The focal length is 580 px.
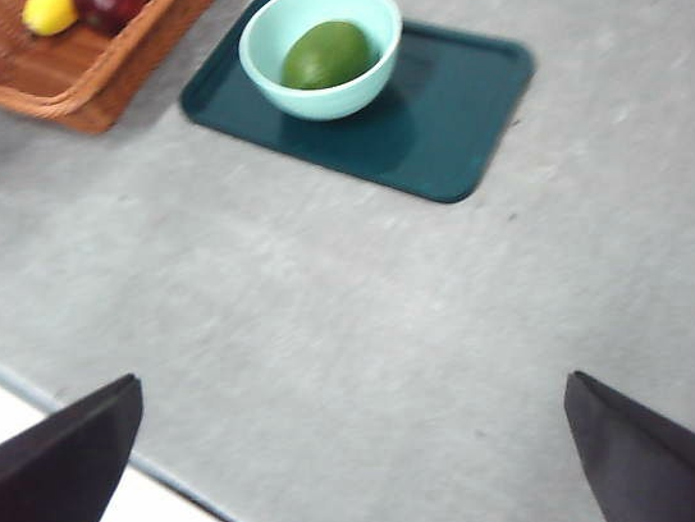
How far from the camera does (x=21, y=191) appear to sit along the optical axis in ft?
1.58

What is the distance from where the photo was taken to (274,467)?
1.126 feet

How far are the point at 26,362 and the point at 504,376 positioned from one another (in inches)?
12.61

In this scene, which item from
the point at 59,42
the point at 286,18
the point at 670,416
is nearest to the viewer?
the point at 670,416

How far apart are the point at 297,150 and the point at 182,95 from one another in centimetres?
12.6

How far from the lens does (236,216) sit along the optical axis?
1.432 ft

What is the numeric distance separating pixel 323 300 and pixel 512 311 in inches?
4.89

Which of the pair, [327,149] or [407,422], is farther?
[327,149]

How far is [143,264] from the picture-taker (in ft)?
1.40

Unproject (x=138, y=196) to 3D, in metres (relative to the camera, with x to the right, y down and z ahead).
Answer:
(-0.165, -0.051, 0.460)

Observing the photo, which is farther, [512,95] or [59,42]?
[59,42]

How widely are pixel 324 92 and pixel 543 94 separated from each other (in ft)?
0.58

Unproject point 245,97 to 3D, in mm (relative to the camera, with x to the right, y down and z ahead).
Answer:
(-88, -140, 493)

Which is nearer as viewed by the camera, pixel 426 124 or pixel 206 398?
pixel 206 398

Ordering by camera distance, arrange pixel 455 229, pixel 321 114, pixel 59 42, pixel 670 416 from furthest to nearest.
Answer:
1. pixel 59 42
2. pixel 321 114
3. pixel 455 229
4. pixel 670 416

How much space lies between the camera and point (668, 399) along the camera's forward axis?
1.075 ft

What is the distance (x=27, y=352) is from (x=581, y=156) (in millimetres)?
415

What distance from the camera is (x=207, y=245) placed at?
1.401 ft

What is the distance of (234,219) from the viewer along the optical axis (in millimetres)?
435

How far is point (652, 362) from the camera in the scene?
33.9cm

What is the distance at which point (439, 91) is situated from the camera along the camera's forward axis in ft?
1.52

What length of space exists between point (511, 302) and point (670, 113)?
0.643 ft

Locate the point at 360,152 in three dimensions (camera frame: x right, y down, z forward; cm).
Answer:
(1.0, -8.4, 44.5)
